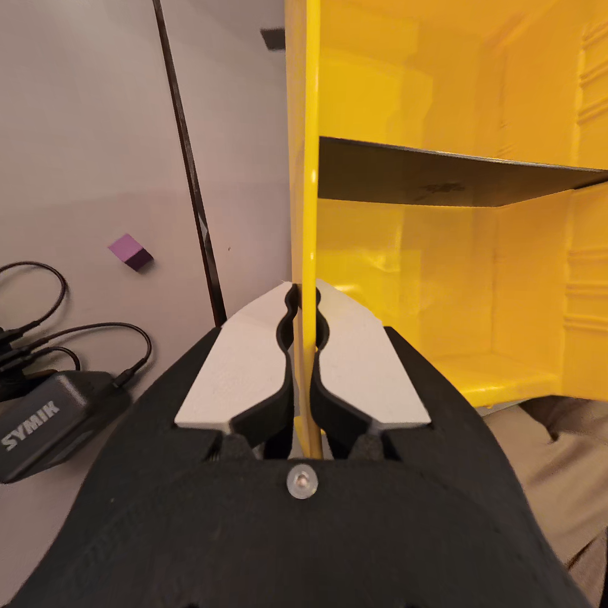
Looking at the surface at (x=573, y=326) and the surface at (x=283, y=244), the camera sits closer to the surface at (x=573, y=326).
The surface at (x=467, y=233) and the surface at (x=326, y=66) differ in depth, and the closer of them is the surface at (x=326, y=66).
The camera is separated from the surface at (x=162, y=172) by 32.6 cm.
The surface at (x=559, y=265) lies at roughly 18.1 cm from the camera.
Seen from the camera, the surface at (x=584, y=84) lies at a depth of 16.0 cm.
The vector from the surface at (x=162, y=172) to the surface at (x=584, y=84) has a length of 39.4 cm.
